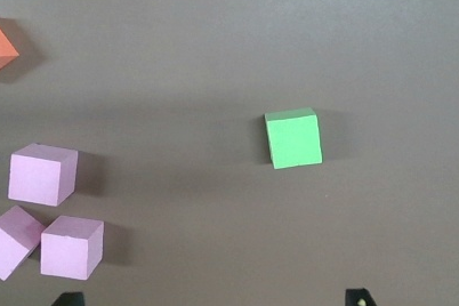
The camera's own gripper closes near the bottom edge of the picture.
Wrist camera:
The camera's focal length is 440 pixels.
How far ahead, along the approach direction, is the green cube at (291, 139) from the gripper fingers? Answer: Approx. 36.6 centimetres
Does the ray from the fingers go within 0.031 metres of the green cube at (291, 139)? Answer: No
